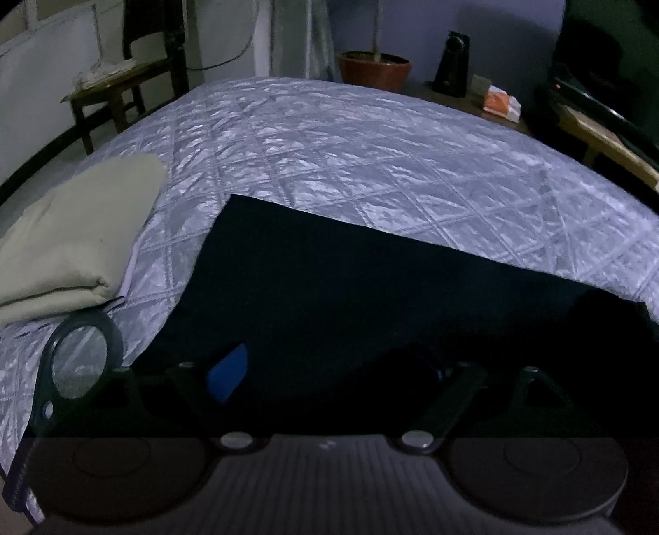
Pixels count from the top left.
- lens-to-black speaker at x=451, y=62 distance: 0.779 meters
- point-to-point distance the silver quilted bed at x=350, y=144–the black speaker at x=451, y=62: 0.851 meters
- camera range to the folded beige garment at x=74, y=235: 0.156 meters
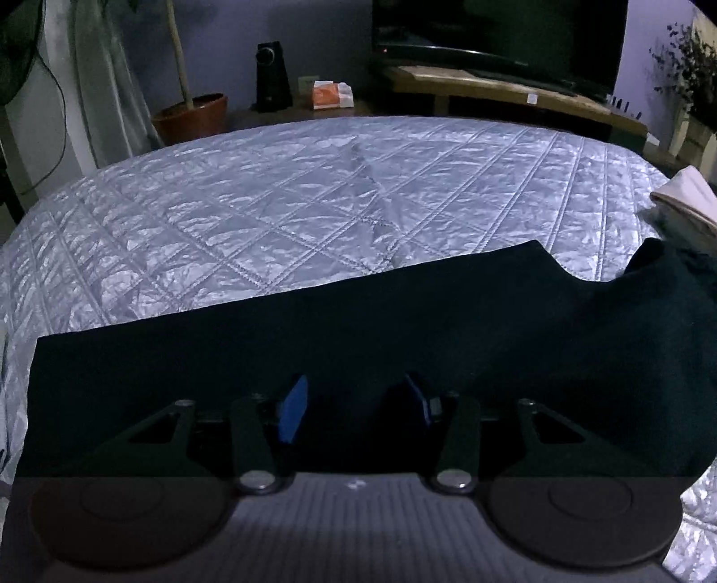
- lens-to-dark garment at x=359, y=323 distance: 0.182 meters
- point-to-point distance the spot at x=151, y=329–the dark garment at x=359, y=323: 0.132 meters
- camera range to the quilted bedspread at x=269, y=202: 0.286 meters
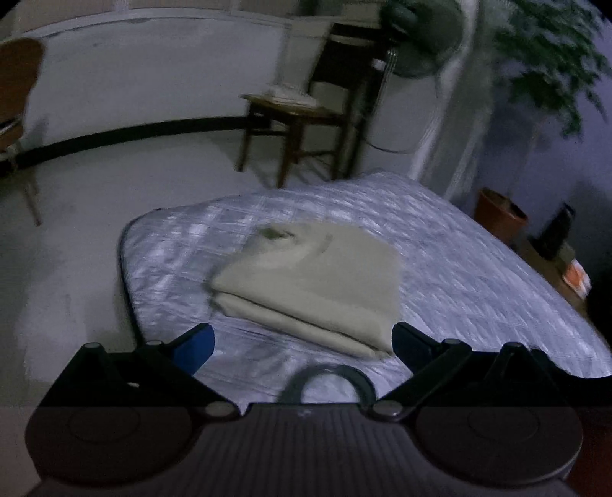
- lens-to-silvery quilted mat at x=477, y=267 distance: 0.417 meters
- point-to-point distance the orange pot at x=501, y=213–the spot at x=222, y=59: 2.052 meters
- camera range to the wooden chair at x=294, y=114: 1.034 meters
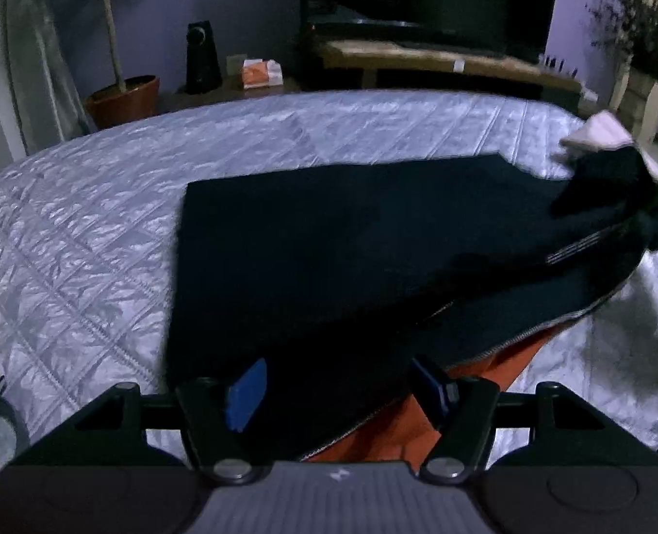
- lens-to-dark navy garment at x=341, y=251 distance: 0.256 meters
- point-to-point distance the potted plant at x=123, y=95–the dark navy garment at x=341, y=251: 0.926 meters
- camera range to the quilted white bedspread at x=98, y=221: 0.313 meters
